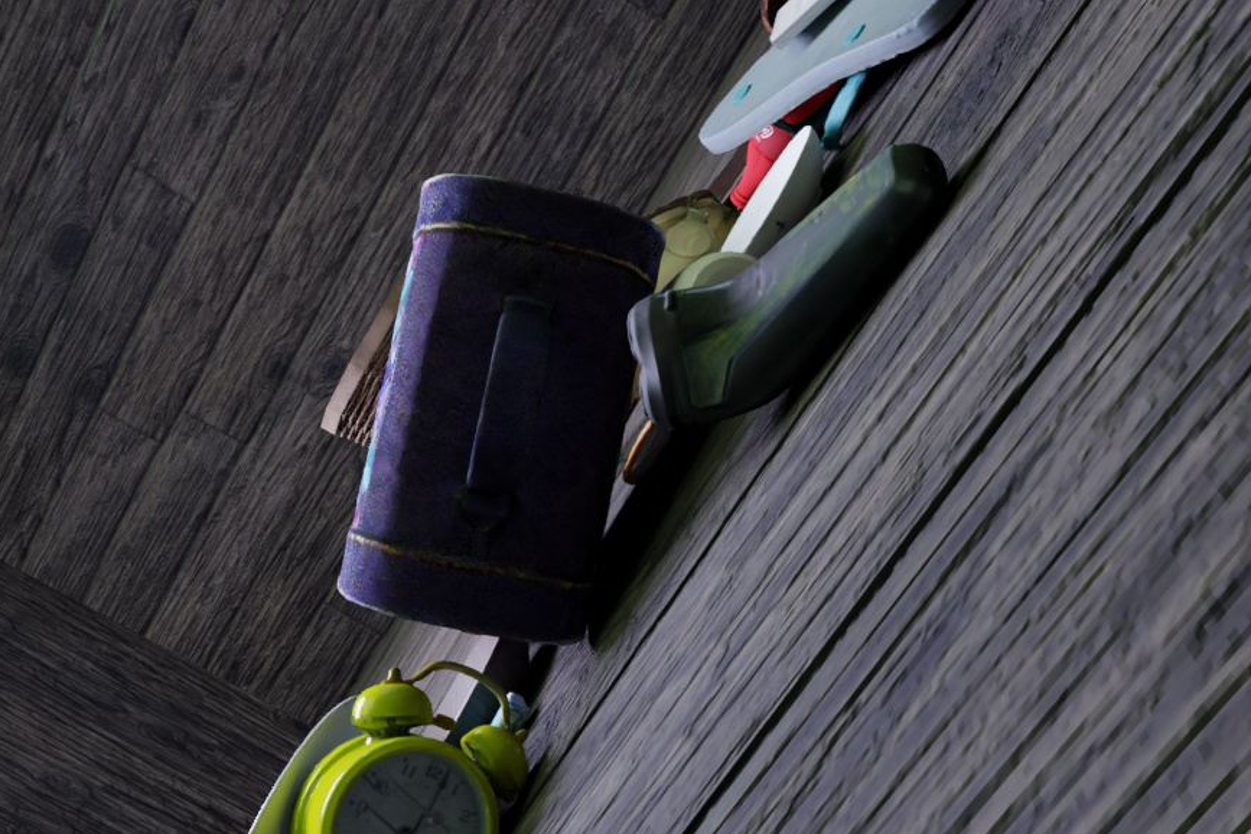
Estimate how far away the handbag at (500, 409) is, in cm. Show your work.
Edges: (542, 187), (450, 629)
Real span across the line of sight ≈ 22.8 cm
Apparent span = √((542 − 450)² + (629 − 187)²) = 451 px
Focal length ≈ 1320 px
Depth = focal length × real span ÷ apparent span = 1320 × 22.8 ÷ 451 = 66.7 cm
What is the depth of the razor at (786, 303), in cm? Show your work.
Edges: (639, 376), (947, 182)
Real span across the line of sight ≈ 13.6 cm
Apparent span = √((947 − 639)² + (376 − 182)²) = 364 px
Depth = focal length × real span ÷ apparent span = 1320 × 13.6 ÷ 364 = 49.3 cm
